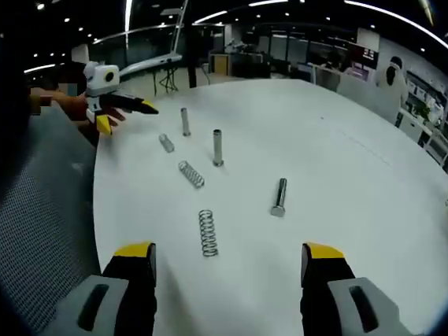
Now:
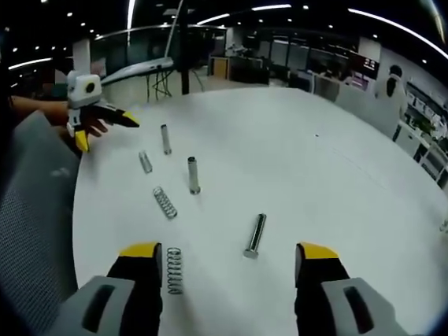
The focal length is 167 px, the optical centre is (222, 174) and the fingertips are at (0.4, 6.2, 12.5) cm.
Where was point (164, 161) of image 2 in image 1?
[184, 142]
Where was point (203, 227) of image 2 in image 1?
[230, 192]
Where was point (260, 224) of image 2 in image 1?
[282, 187]
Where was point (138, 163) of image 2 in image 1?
[159, 145]
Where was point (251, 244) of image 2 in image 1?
[277, 202]
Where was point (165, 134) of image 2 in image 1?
[185, 117]
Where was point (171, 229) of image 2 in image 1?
[199, 196]
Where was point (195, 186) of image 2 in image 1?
[219, 158]
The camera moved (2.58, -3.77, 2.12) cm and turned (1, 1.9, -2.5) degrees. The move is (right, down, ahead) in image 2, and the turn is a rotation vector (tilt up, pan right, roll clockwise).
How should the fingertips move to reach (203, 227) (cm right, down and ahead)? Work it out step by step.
In image 1: (230, 192)
Lens distortion: too large to triangulate
Depth by eye ≈ 19.9 cm
Right of the camera ≈ -2.4 cm
Down from the camera ≈ 6.7 cm
From the fingertips = (right, down, depth) - fingertips = (-2.4, 6.7, 19.9) - (0.4, 6.2, 12.5) = (-2.8, 0.5, 7.4) cm
If I closed now, would that point be between the fingertips? no
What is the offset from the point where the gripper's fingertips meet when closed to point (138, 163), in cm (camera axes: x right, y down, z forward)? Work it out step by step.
In image 1: (159, 145)
Lens distortion: too large to triangulate
Depth by eye ≈ 29.2 cm
Right of the camera ≈ -16.1 cm
Down from the camera ≈ -2.1 cm
From the fingertips = (right, down, depth) - fingertips = (-16.1, -2.1, 29.2) - (0.4, 6.2, 12.5) = (-16.5, -8.3, 16.7) cm
If I closed now, would that point be between the fingertips? no
